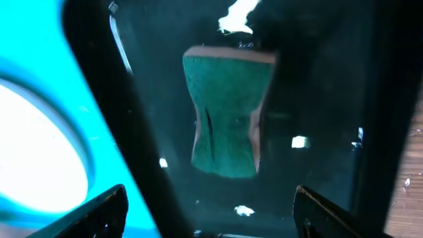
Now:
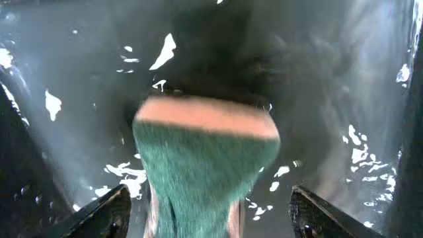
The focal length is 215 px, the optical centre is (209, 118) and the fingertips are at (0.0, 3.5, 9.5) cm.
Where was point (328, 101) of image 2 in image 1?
[319, 57]
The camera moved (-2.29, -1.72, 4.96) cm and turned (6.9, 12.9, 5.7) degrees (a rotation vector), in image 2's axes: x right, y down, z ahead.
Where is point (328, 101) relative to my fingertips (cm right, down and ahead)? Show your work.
Match in image 1: (319, 57)
Lens distortion: small
With the camera's turn undone = (319, 57) rotated by (-6.9, -12.9, -5.7) degrees = (257, 81)
Disparity in x = 257 − 328 = -71 px
Pixels from centre = 257 − 209 = 48 px
Depth = (focal length × move right − pixels from centre × move ahead) ÷ disparity = (215 × (-2.29) − 48 × 4.96) ÷ (-71) = (-492.35 − 238.08) ÷ (-71) = -730.43 ÷ (-71) = 10.3 cm
Right of the camera = (x − centre x) × depth ÷ focal length = (328 − 209) × 10.3 ÷ 215 = 5.7 cm
Down from the camera = (y − centre y) × depth ÷ focal length = (101 − 118) × 10.3 ÷ 215 = -0.8 cm
Offset = (right, down, depth) − fingertips = (5.7, -0.8, 10.3) − (0.0, 3.5, 9.5) = (5.7, -4.3, 0.8) cm
Is that point where the fingertips would close? no
